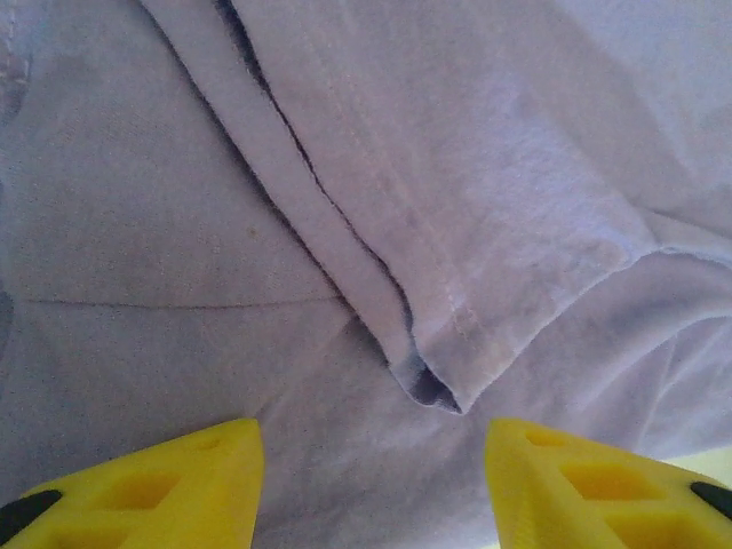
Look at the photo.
Depth-wise, the point at (511, 472) or the point at (482, 413): which comes first? -> the point at (511, 472)
Find the depth of the point at (29, 24). Round it. -> 0.09 metres
If you measured straight from the point at (511, 472) to the point at (111, 503) with a ruler, what would you get? Round it. -> 0.06 metres
What's the camera depth reading for the point at (506, 454)? Round it. -> 0.08 metres
